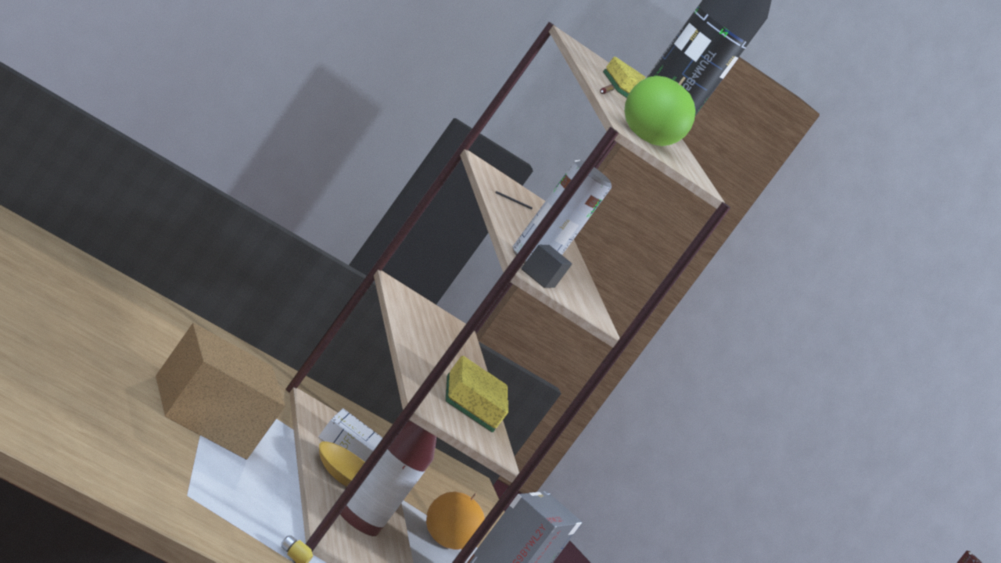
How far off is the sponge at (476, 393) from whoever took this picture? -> approximately 3.01 meters
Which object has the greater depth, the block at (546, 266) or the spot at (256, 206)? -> the spot at (256, 206)
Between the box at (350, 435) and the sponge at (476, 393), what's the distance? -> approximately 0.32 meters
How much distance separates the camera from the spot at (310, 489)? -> approximately 3.09 meters
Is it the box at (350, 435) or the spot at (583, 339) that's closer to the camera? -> the box at (350, 435)
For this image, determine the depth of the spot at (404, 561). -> approximately 3.08 meters
